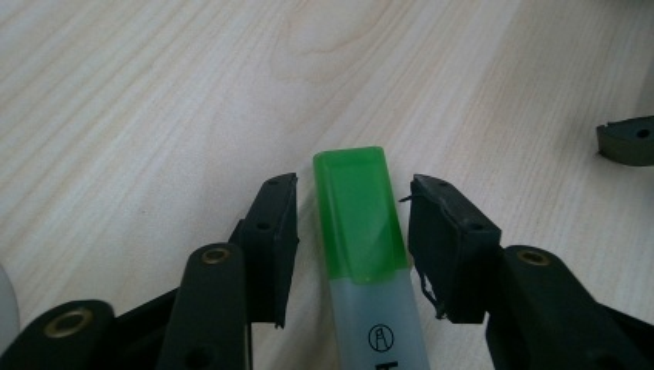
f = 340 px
1. If you measured from the camera, would the green-capped highlighter at 363,232 or the point at 498,167 be closer?
the green-capped highlighter at 363,232
2. what is distance of the point at 156,57 to the camera
about 5.0 in
3. which one is more distant the point at 20,235 or the point at 560,164
the point at 560,164
4. Next: depth of the point at 569,151 minus depth of the point at 324,349.
about 1.1 in
5. Can you tell how far the point at 574,99 is from the camera?
about 5.4 in
